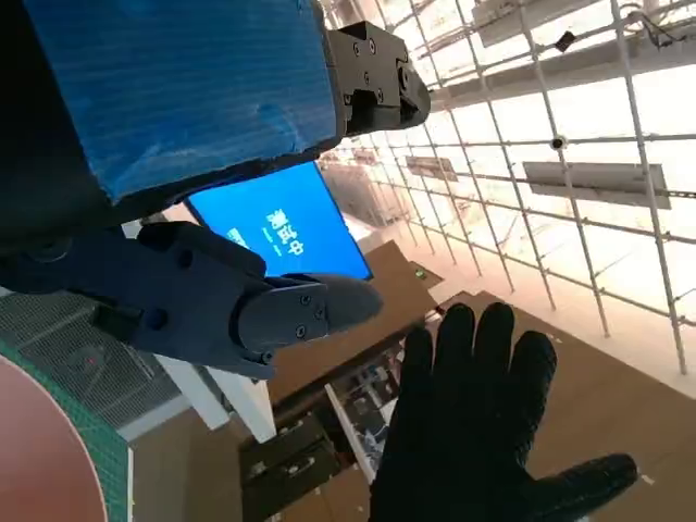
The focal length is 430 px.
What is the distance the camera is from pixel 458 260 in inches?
202.39

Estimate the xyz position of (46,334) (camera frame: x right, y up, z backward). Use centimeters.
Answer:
(-80.3, -18.9, -112.9)

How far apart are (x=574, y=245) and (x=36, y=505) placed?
12.869 ft

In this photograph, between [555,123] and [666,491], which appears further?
[555,123]

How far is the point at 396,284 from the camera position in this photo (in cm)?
372.2

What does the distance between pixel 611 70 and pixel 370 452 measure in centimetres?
294.6

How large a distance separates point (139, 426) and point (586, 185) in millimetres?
3255

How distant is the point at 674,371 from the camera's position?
8.937 feet

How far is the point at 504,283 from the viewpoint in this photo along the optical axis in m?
4.421

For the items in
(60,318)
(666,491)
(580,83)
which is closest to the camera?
(60,318)

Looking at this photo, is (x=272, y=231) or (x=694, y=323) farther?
(x=694, y=323)

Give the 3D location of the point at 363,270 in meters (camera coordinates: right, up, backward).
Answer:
(0.054, -0.021, -1.359)

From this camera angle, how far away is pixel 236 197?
1.116 metres

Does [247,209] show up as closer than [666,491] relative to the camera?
Yes

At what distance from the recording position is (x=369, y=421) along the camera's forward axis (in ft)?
10.815

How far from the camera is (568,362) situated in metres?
2.877

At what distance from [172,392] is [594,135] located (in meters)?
3.041

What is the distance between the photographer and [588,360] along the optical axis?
9.347 feet

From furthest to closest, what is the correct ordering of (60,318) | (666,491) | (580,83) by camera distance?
(580,83) → (666,491) → (60,318)

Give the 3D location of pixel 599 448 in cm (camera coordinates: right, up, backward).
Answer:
(134.9, -98.6, -225.0)

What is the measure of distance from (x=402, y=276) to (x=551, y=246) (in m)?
1.390

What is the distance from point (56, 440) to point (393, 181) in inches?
219.40

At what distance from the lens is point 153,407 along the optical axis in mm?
1199
